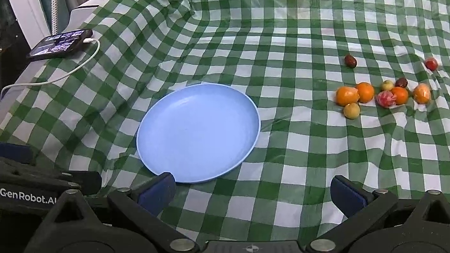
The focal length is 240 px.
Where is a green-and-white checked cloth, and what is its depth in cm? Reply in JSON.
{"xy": [303, 11], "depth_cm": 58.2}
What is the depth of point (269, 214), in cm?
28.6
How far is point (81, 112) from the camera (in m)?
0.311
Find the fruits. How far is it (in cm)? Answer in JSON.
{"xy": [385, 94], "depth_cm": 38.6}
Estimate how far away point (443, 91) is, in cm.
39.5
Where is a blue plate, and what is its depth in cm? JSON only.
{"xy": [198, 132], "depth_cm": 38.4}
